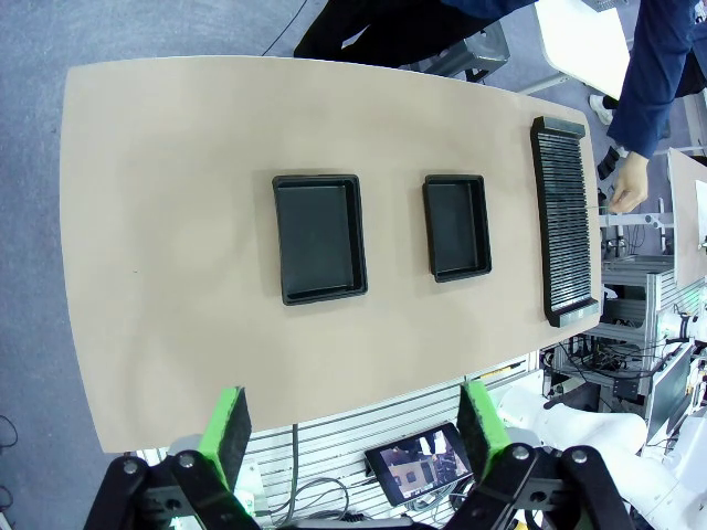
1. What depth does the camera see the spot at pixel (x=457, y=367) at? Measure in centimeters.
Roughly 75.8 centimeters from the viewpoint.
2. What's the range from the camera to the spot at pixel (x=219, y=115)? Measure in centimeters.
54.4 centimeters or so.
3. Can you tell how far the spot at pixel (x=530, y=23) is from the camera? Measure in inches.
The depth is 80.5 inches.
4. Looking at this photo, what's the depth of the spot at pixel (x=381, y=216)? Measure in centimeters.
The spot at pixel (x=381, y=216) sits about 66.7 centimeters away.
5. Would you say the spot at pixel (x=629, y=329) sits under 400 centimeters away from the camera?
Yep.
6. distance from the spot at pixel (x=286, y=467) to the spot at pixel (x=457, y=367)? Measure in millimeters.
About 414 millimeters apart.
